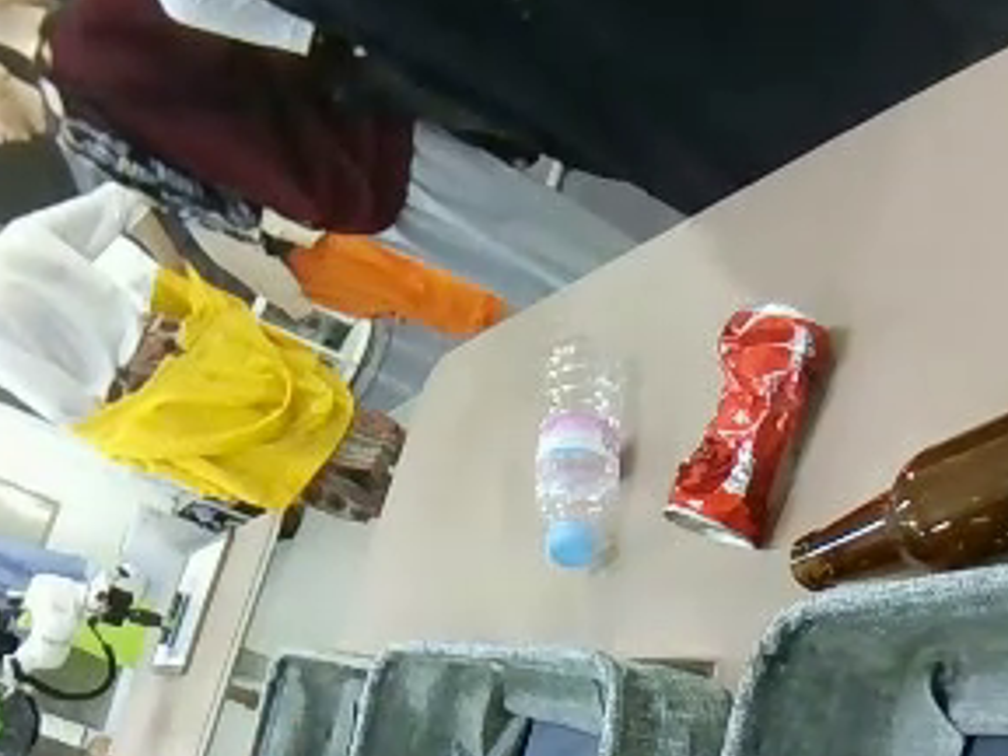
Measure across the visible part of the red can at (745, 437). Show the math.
True size: about 12.7 cm
Endpoints: (712, 537), (788, 308)
Size in pixels = sqrt((788 - 712)^2 + (537 - 308)^2) = 241 px
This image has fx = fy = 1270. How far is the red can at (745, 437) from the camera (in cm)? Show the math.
Depth = focal length * true size / size in pixels = 1270 * 12.7 / 241 = 66.9 cm
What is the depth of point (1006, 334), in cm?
52.8
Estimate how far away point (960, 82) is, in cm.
61.9
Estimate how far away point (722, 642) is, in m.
0.65
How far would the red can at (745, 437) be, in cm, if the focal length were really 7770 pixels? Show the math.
Depth = focal length * true size / size in pixels = 7770 * 12.7 / 241 = 409.5 cm
